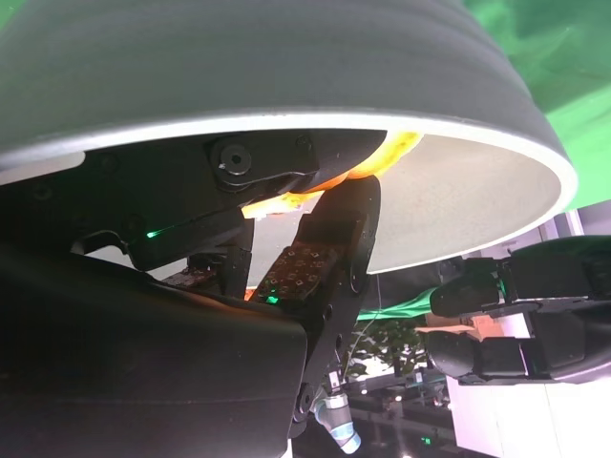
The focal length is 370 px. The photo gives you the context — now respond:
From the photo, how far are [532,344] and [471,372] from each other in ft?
0.13

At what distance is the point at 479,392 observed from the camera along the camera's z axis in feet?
8.02

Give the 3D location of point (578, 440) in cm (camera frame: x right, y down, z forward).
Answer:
(142.8, 113.2, 196.4)

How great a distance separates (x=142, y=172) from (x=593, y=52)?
22.8 centimetres

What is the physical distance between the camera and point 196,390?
6.1 cm

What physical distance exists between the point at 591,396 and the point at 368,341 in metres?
2.57

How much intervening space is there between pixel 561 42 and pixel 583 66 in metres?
0.03

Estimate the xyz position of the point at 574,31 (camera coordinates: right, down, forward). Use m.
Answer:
(0.124, -0.093, 0.173)

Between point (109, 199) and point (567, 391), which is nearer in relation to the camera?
point (109, 199)

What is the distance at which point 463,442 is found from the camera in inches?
100.57

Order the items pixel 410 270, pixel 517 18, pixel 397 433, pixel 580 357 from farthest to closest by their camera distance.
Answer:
pixel 397 433, pixel 410 270, pixel 580 357, pixel 517 18

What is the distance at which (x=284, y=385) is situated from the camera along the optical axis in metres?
0.08

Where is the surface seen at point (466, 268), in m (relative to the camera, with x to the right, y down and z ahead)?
(0.092, 0.024, 0.218)

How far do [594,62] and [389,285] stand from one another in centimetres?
97.5

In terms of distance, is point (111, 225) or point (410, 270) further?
point (410, 270)

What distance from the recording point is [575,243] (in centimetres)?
20.0

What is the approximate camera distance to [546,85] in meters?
0.21

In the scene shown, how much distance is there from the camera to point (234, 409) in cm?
6.8

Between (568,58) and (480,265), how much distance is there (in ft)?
0.39

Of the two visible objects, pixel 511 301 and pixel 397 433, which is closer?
pixel 511 301

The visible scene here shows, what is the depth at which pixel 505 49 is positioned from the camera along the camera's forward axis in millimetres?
179

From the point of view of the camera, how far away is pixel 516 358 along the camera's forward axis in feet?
0.70

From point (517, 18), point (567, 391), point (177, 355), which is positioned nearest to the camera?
point (177, 355)
